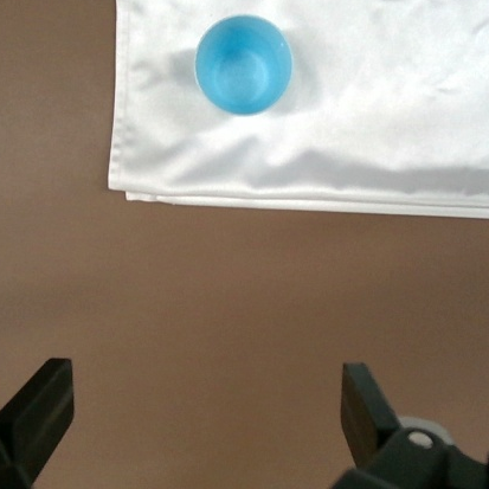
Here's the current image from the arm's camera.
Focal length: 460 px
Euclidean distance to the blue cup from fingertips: 33 cm
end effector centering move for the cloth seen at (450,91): right: 22 cm; up: 15 cm
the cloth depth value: 44 cm
